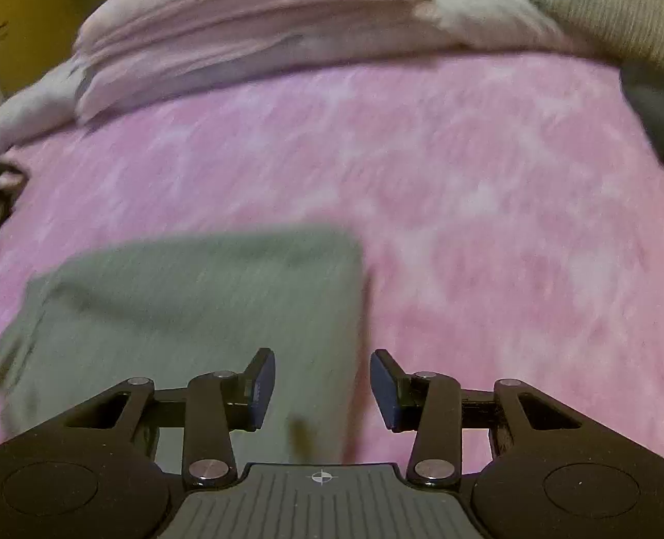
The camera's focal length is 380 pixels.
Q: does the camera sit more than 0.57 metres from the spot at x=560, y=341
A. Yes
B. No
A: B.
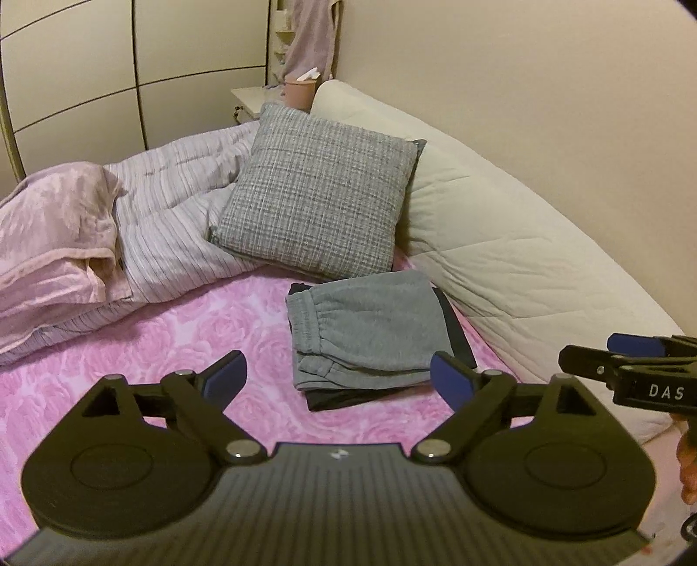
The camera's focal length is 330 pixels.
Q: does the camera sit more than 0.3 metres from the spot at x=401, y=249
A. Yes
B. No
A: A.
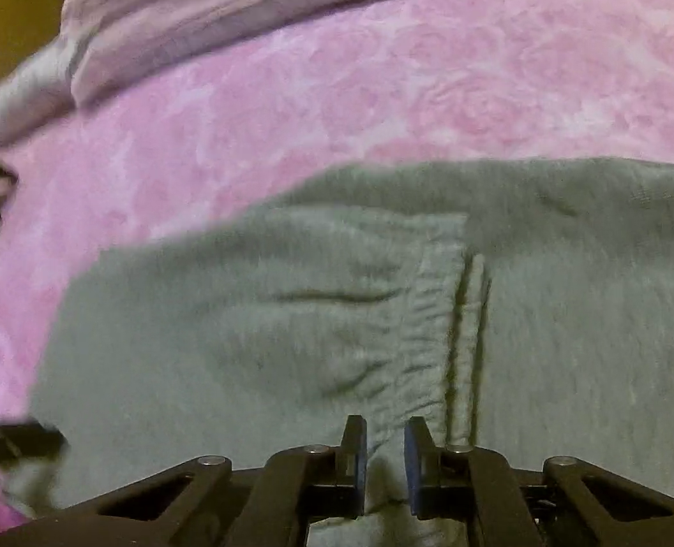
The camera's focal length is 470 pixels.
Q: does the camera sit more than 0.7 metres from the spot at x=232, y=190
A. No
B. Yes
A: A.
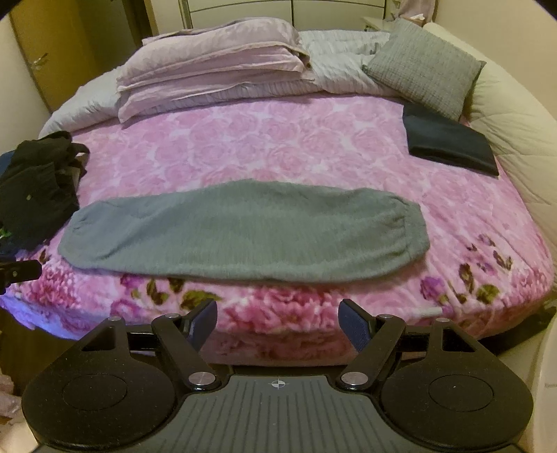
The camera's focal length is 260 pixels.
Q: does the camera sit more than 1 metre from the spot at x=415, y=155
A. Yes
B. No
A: B.
